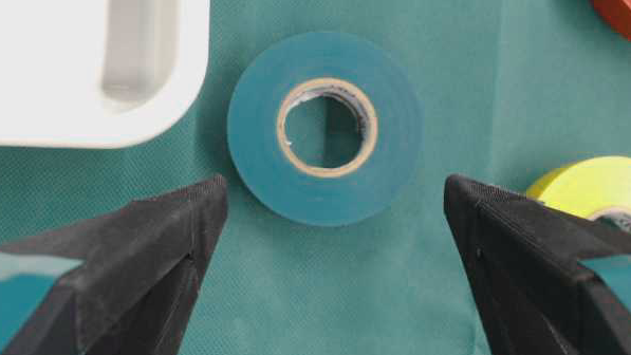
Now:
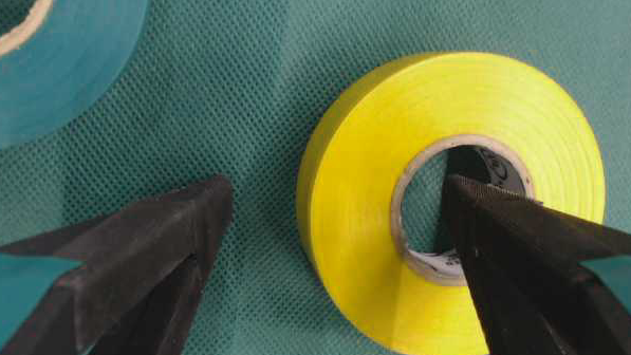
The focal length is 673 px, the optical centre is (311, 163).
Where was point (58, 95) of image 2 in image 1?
[378, 193]
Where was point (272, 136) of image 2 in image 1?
hidden
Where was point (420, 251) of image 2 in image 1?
hidden
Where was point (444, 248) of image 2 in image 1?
hidden
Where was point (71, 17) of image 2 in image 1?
[384, 150]
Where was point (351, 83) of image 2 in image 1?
[532, 184]
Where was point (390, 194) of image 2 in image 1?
hidden
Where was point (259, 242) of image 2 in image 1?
hidden
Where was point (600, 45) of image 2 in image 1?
out of view
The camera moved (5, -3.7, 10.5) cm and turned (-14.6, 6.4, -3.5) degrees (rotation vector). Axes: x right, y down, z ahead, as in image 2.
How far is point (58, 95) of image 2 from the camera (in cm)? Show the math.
In image 1: (378, 193)
Lens distortion: small
Without the rotation = (378, 193) rotated by (14.6, -6.4, 3.5) degrees = (306, 21)
Disparity in x = 306 − 58 = 248 px
Pixels from centre = 306 − 311 = -5 px
Depth = (focal length × move right − pixels from centre × move ahead) / disparity = (673 × 5 − (-5) × 10.5) / 248 = (3365 − (-52.5)) / 248 = 3417.5 / 248 = 13.8 cm
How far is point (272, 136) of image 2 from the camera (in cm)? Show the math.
In image 1: hidden, so can't triangulate
Estimated depth ≈ 16.5 cm
